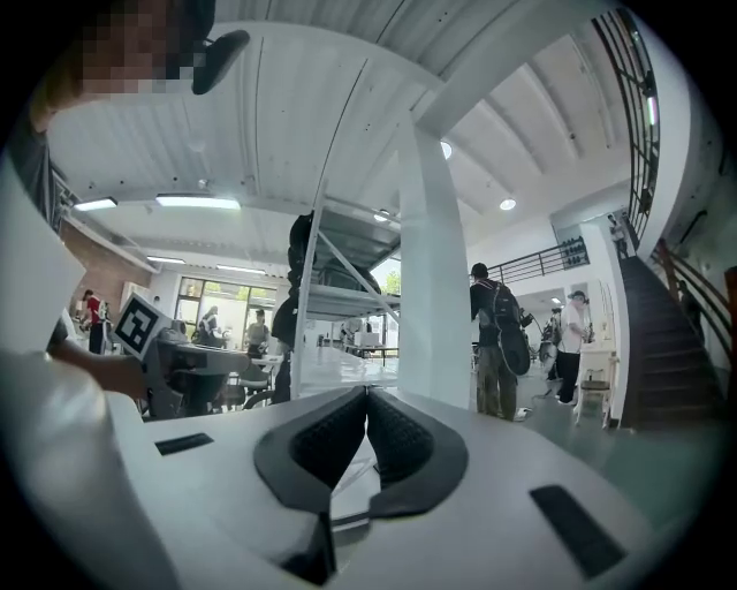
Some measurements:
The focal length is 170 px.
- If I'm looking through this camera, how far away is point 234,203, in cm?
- 142.7 cm or so.
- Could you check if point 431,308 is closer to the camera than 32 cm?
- No.
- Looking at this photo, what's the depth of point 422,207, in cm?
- Estimated at 72.0 cm.
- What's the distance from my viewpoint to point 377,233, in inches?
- Around 40.1 in.
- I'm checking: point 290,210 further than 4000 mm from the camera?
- No.
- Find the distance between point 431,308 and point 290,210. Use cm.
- Roughly 206.7 cm.
